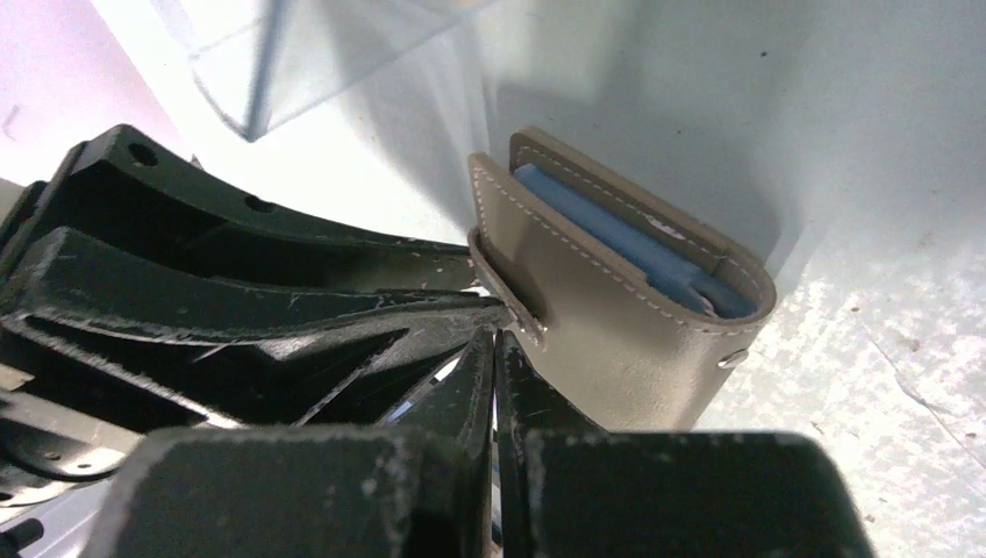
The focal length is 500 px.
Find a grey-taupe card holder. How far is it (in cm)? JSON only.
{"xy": [638, 297], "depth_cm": 10.1}
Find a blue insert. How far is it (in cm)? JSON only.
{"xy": [679, 279], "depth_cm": 10.2}
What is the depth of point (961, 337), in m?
0.079
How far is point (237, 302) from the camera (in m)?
0.125
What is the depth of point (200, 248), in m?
0.145
